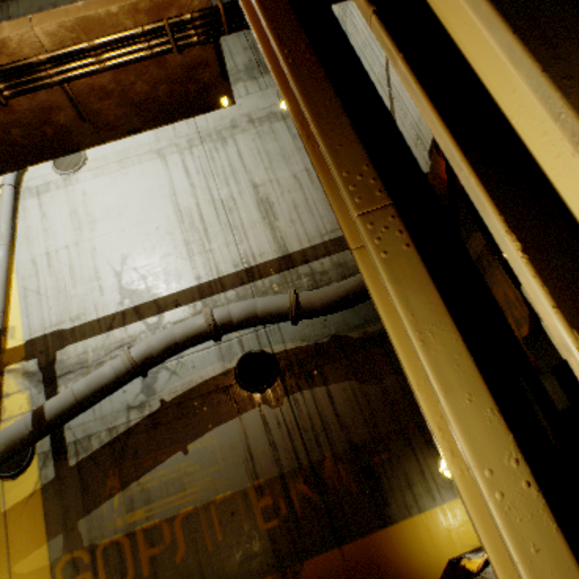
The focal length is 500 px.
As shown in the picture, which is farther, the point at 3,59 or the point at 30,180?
the point at 30,180

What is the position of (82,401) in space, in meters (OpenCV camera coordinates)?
(-3.45, 1.86, 8.65)

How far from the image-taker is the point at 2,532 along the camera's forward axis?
29.8ft

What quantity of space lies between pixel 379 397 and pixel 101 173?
809 cm

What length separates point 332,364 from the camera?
31.9ft

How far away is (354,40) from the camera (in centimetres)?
999

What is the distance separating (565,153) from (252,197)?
10.3 m

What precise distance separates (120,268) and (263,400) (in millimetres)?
4224

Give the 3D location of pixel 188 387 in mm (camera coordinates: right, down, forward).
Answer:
(-1921, 1851, 9778)

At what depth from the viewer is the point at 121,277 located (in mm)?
10780

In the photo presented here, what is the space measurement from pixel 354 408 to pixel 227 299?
131 inches

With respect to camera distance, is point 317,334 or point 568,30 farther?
point 317,334

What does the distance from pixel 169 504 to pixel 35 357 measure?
3.98 meters

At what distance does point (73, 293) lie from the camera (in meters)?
10.7

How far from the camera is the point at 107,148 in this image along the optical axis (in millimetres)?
12135

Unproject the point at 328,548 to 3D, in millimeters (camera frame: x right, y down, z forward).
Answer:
(654, 4279, 8569)

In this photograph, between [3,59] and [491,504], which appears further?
[3,59]

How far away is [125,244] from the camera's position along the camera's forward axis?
11082mm

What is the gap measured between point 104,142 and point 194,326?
3.37 metres

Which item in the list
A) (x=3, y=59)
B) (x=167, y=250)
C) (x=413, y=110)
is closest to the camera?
(x=3, y=59)

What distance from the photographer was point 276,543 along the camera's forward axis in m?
8.66

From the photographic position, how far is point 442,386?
2.49m

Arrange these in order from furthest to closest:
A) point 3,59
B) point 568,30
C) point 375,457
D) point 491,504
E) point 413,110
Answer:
point 375,457 → point 413,110 → point 3,59 → point 491,504 → point 568,30
